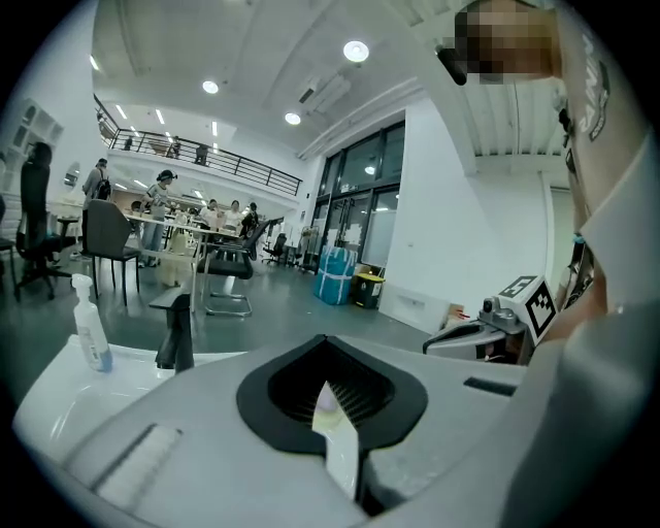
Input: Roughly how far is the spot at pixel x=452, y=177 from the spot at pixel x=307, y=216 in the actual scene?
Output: approx. 466.1 cm
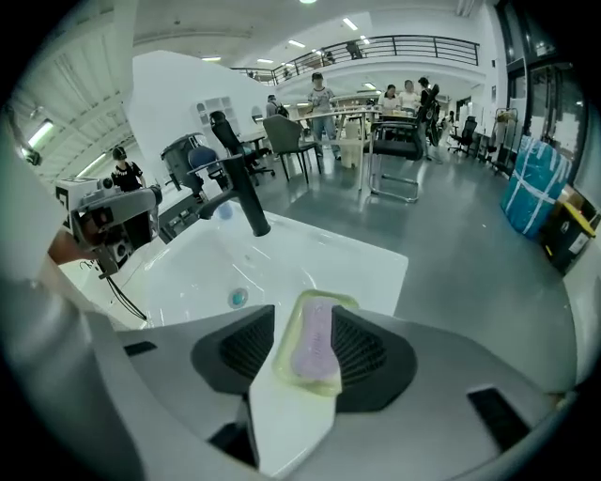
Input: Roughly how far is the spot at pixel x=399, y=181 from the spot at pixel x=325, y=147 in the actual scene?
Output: approx. 210.7 cm
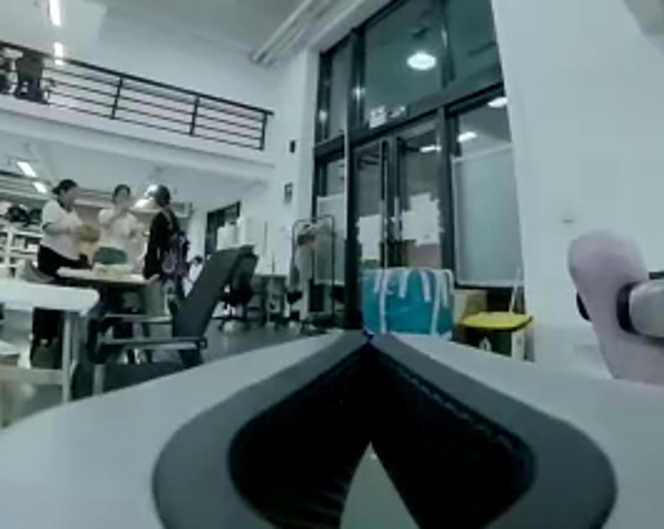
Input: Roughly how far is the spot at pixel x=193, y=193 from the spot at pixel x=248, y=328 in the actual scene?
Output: approx. 311.6 cm
